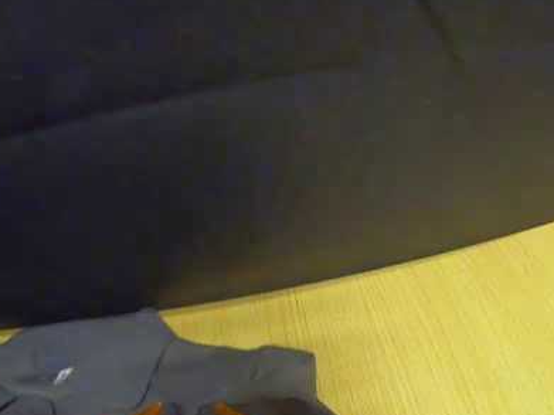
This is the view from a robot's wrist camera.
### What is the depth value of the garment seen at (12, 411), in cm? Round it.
31 centimetres

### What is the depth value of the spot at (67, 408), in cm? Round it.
32 centimetres

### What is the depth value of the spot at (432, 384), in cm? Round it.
31 centimetres

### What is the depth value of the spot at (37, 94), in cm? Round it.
17 centimetres

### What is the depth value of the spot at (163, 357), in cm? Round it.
35 centimetres

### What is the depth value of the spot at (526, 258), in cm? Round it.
40 centimetres

